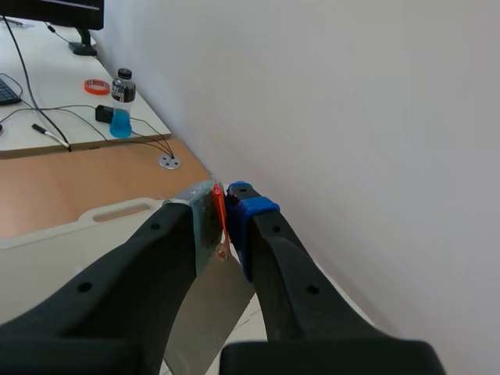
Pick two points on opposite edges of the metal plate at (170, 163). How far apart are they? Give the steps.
True size ≈ 7.6 cm
Opposite edges: (158, 160), (181, 164)
Apparent size = sqrt((181 - 158)^2 + (164 - 160)^2) = 23 px
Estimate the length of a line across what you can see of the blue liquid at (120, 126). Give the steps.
True size ≈ 9.2 cm
Opposite edges: (120, 109), (120, 137)
Apparent size = 137 - 109 = 28 px
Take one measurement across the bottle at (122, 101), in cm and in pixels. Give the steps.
True size ≈ 22.6 cm
Opposite edges: (121, 137), (124, 69)
Apparent size = sqrt((124 - 121)^2 + (137 - 69)^2) = 68 px
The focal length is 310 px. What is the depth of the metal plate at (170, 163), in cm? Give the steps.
Depth = focal length * true size / apparent size = 310 * 7.6 / 23 = 102.4 cm
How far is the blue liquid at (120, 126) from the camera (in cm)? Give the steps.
Depth = focal length * true size / apparent size = 310 * 9.2 / 28 = 101.9 cm
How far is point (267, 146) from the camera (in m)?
0.813
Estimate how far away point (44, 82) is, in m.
1.106
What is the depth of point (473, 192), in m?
0.493
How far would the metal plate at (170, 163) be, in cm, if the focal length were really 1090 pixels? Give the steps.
Depth = focal length * true size / apparent size = 1090 * 7.6 / 23 = 360.2 cm
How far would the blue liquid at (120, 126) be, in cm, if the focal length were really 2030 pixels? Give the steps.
Depth = focal length * true size / apparent size = 2030 * 9.2 / 28 = 667.0 cm
